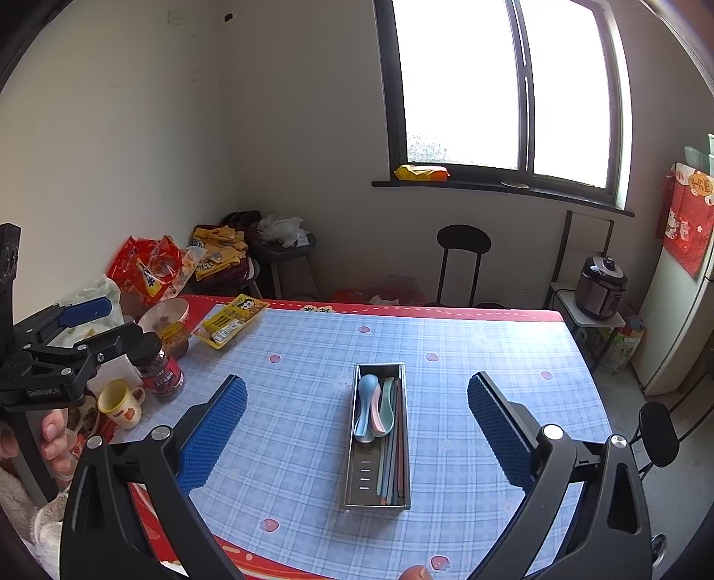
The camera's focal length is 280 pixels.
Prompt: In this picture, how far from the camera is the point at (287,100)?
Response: 1.06 meters.

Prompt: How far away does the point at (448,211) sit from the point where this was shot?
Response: 1.24 meters.

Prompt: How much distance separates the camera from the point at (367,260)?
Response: 1.47 meters.

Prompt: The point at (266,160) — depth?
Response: 1.26 meters.

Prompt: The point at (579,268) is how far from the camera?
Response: 1.21 meters.

